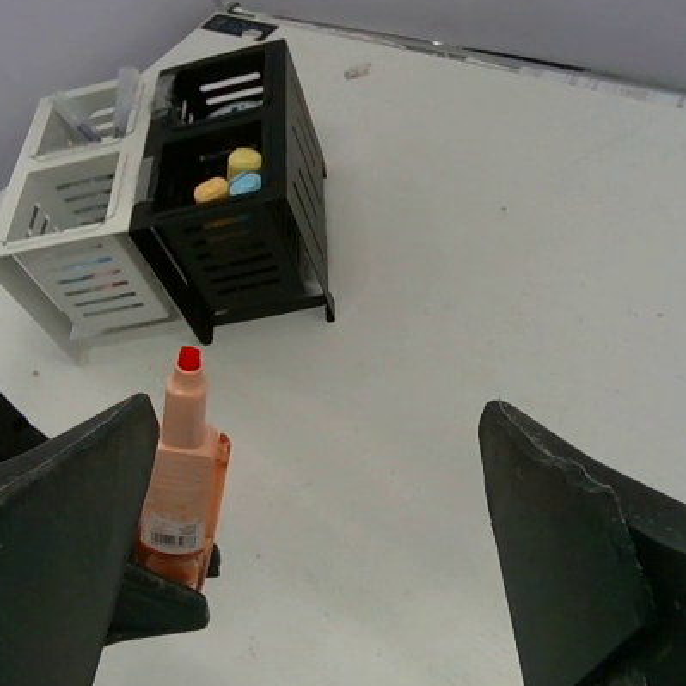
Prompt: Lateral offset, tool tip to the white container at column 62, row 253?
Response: Just about 18.8 cm left.

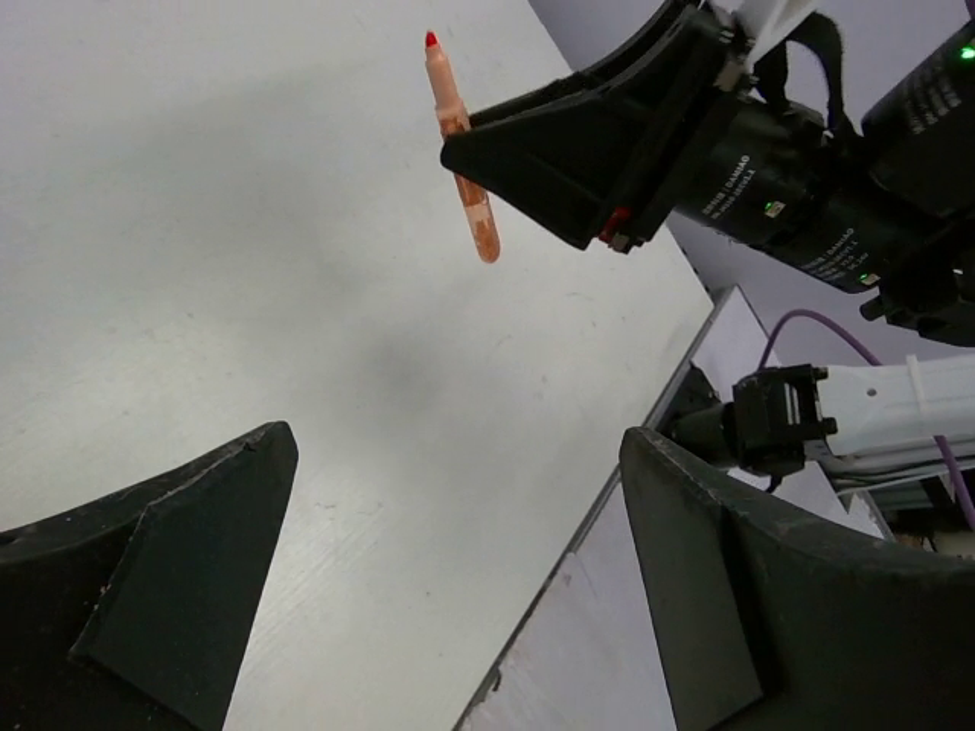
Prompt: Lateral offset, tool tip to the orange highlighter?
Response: Just about 0.7 cm left.

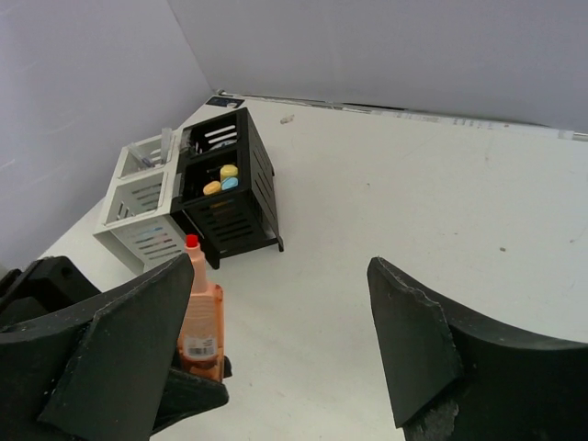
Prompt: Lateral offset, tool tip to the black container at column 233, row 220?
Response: Just about 7.5 cm left.

